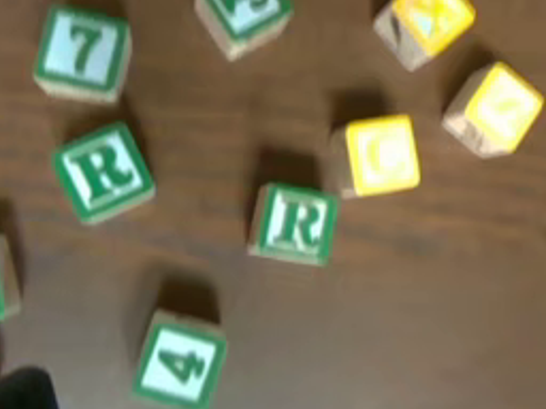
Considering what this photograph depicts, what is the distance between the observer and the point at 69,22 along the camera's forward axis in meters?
0.279

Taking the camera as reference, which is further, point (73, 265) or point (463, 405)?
point (463, 405)

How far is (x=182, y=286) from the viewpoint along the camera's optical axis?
312 millimetres

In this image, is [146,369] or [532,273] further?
[532,273]

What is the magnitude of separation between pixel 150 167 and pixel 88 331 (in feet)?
0.238

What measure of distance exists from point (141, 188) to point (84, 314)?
0.208ft

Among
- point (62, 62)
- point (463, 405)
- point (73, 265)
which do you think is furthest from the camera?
point (463, 405)

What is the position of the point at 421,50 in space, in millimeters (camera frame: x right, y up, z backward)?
(67, 70, -304)

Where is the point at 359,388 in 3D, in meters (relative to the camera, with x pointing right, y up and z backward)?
(0.041, -0.085, -0.322)

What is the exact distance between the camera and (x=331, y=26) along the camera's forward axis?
324mm

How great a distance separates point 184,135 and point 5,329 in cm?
10.6

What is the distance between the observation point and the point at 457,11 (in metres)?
0.302

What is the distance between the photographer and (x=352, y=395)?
321 mm

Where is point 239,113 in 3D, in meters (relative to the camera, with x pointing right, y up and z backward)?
(-0.014, 0.041, -0.317)

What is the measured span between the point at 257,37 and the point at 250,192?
6.9cm

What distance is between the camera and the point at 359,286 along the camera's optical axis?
1.059ft

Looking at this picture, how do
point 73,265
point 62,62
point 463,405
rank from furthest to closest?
point 463,405 > point 73,265 > point 62,62

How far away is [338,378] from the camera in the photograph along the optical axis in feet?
1.052

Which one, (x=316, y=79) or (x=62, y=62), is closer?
(x=62, y=62)

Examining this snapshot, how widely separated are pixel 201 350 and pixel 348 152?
9.9 cm

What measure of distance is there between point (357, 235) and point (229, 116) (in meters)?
0.080

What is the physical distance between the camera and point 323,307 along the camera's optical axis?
1.051 feet

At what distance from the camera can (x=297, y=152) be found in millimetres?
320
